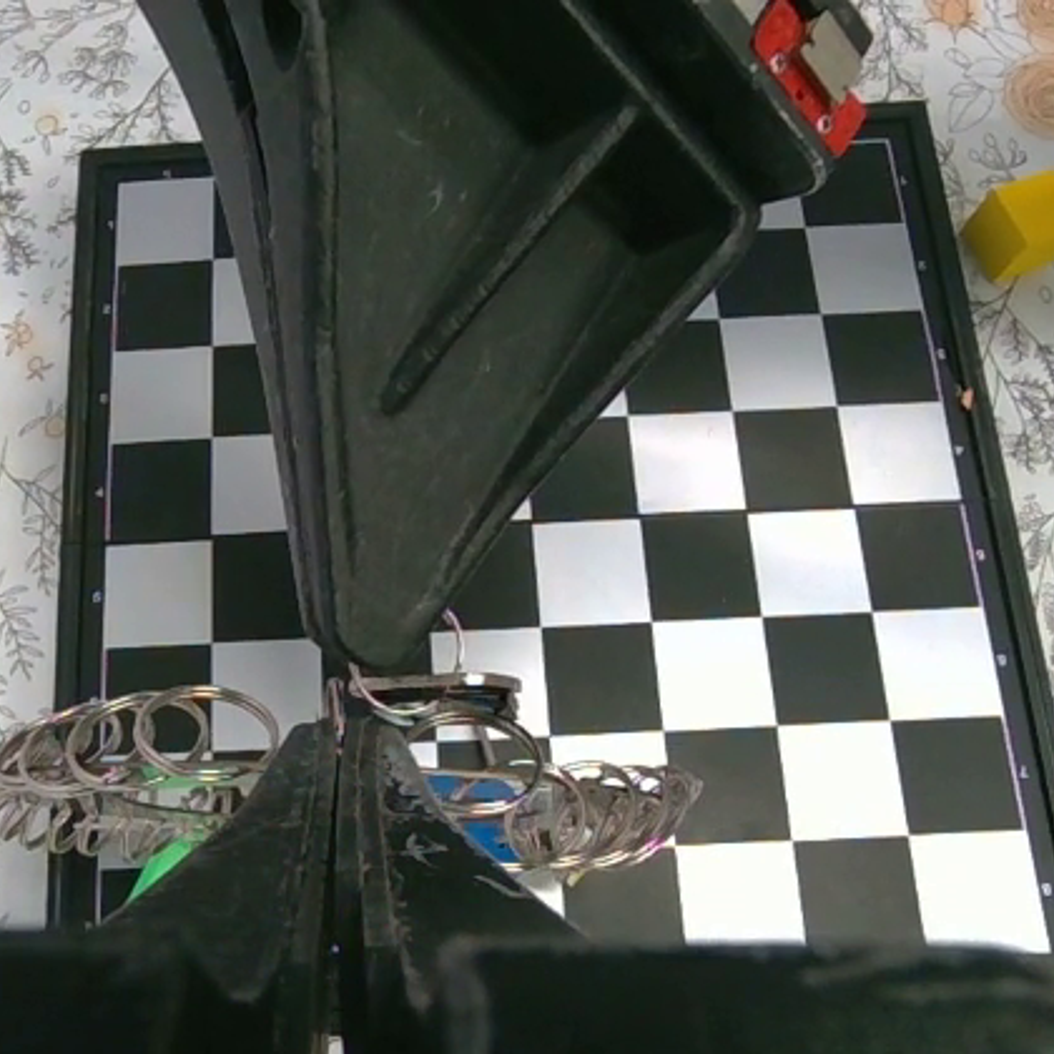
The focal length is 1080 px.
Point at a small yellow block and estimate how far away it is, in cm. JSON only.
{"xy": [1025, 227], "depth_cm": 37.7}
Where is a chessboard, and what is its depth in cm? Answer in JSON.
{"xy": [744, 596], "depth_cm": 34.9}
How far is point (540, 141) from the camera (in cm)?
13.8
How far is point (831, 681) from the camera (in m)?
0.34
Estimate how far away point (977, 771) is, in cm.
33.1
